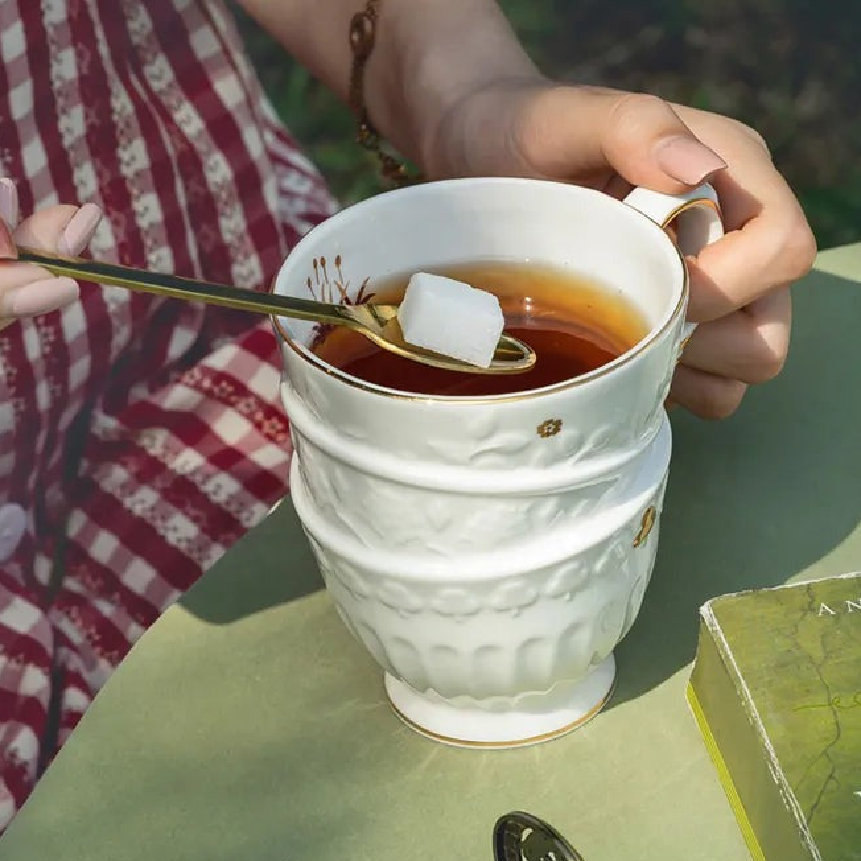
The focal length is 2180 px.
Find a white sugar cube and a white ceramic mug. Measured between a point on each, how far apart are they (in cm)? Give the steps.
White sugar cube: at (450, 318), depth: about 48.8 cm
White ceramic mug: at (489, 456), depth: about 45.5 cm
Gap in the image plane: about 3.2 cm
Depth gap = 48.8 - 45.5 = 3.3 cm
Distance = sqrt(gap in the image plane^2 + depth gap^2) = sqrt(3.2^2 + 3.3^2) = 4.6 cm
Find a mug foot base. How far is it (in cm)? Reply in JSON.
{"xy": [505, 724], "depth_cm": 52.8}
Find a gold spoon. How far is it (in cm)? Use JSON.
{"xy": [258, 301], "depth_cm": 47.5}
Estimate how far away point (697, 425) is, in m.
0.625
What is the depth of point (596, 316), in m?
0.517
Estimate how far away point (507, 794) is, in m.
0.519
